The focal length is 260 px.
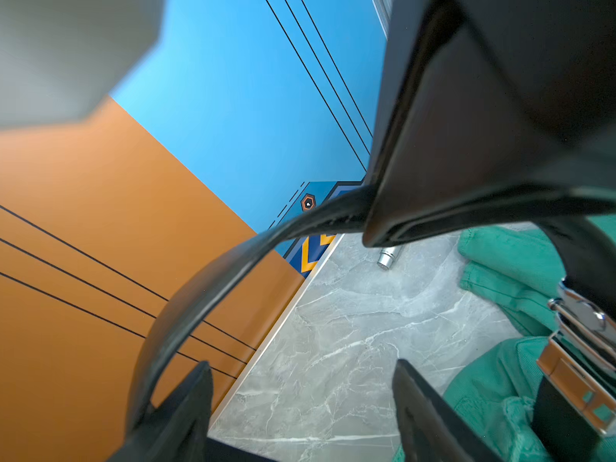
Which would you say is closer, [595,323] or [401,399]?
[401,399]

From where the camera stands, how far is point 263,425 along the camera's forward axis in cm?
49.0

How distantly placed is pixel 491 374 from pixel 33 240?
2.089 feet

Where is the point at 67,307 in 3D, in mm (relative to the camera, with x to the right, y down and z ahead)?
(-382, 113, 406)

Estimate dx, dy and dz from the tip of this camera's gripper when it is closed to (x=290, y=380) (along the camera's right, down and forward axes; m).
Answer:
(-0.033, 0.224, 0.414)

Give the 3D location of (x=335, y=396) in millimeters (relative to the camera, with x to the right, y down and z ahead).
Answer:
(46, 262, 445)

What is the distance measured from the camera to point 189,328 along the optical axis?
6.4 centimetres

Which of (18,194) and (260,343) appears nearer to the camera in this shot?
(18,194)

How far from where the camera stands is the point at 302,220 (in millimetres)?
74

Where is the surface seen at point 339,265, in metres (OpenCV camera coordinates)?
(0.073, 0.075, 0.609)

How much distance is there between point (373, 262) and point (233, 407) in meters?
0.41

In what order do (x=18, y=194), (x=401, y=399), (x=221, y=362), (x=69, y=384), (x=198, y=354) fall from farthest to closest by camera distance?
(x=221, y=362)
(x=198, y=354)
(x=69, y=384)
(x=18, y=194)
(x=401, y=399)

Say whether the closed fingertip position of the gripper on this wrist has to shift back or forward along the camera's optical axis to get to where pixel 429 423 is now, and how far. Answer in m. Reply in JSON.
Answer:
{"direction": "back", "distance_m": 0.021}

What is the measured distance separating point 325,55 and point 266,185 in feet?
1.01

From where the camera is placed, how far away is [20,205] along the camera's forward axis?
1.153ft

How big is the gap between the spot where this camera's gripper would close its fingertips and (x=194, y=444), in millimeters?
39

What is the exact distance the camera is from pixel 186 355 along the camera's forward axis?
0.54 metres

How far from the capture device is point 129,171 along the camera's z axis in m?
0.42

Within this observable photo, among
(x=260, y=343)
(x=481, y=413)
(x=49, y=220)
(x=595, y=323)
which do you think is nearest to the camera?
(x=595, y=323)

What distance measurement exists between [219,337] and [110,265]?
257 millimetres

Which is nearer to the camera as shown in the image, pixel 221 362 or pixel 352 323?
pixel 352 323

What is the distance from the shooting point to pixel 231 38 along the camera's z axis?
46.5cm

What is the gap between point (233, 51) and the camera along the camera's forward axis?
471 mm

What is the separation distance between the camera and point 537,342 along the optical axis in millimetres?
279

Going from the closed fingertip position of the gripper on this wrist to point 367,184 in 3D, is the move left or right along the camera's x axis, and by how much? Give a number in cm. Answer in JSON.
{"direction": "right", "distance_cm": 2.0}

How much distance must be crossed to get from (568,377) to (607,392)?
0.02 m

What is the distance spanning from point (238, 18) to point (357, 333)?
0.58 m
